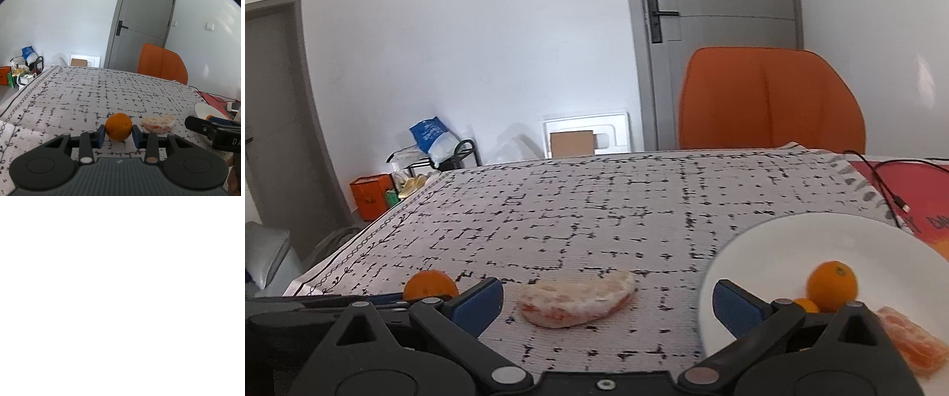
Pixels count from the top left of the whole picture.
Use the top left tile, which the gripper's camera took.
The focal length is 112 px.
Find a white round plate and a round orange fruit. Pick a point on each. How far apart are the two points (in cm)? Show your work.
White round plate: pixel (206, 109), depth: about 28.2 cm
Round orange fruit: pixel (118, 126), depth: about 13.8 cm
Gap across the image: about 28.5 cm
Depth gap = 28.2 - 13.8 = 14.4 cm
Straight-line distance = sqrt(gap across the image^2 + depth gap^2) = sqrt(28.5^2 + 14.4^2) = 31.9 cm
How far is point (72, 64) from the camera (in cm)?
146.4
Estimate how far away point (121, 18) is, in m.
1.249
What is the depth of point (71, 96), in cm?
24.4
